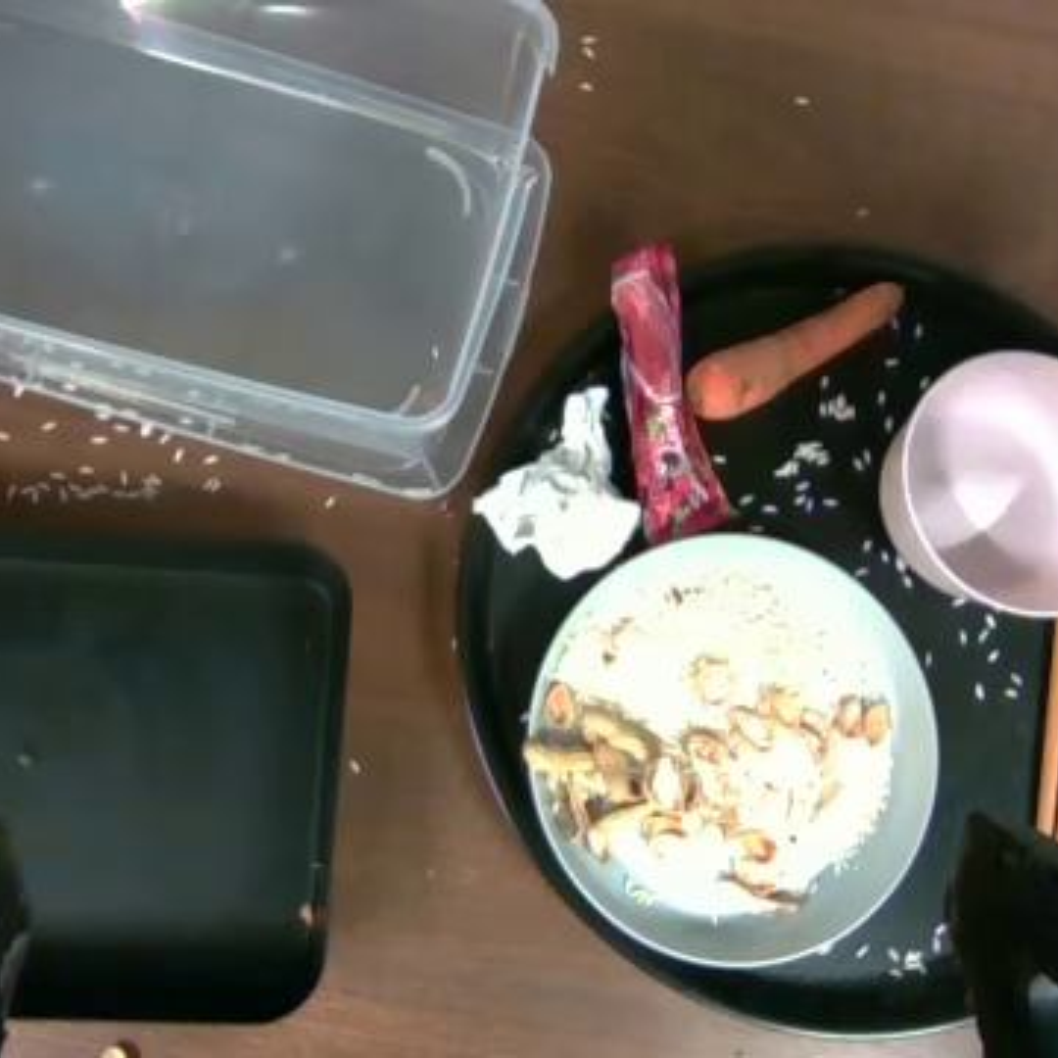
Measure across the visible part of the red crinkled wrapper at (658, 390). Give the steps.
True span ≈ 12.9 cm
Edges: (627, 258), (692, 533)
Span in the image = √((692 - 627)² + (533 - 258)²) = 283 px
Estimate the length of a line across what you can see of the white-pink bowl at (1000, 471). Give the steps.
True span ≈ 12.1 cm
Edges: (968, 358), (1035, 614)
Span in the image = √((1035 - 968)² + (614 - 358)²) = 265 px
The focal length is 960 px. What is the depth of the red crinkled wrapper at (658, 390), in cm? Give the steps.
Distance = focal length · true span / span in the image = 960 · 12.9 / 283 = 43.8 cm
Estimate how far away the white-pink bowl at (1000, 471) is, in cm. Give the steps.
Distance = focal length · true span / span in the image = 960 · 12.1 / 265 = 43.8 cm
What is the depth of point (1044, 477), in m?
0.464
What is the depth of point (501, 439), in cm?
43.9
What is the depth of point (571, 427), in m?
0.440
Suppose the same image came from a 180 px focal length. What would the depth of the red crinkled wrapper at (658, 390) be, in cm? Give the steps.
Distance = focal length · true span / span in the image = 180 · 12.9 / 283 = 8.2 cm
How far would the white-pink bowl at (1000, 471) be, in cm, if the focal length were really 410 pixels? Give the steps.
Distance = focal length · true span / span in the image = 410 · 12.1 / 265 = 18.7 cm
